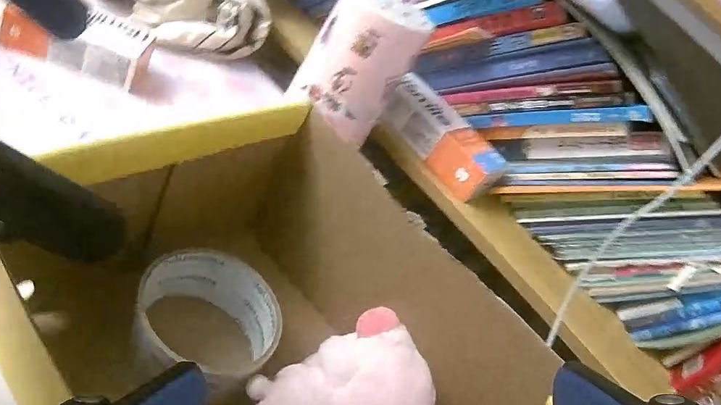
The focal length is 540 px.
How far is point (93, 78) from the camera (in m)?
0.421
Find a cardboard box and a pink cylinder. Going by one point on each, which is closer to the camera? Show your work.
Cardboard box: pixel (272, 189), depth ≈ 36.6 cm
Pink cylinder: pixel (372, 35), depth ≈ 40.3 cm
Depths: 36.6 < 40.3
Closer: cardboard box
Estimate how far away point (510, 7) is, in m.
0.490
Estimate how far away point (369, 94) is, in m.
0.439
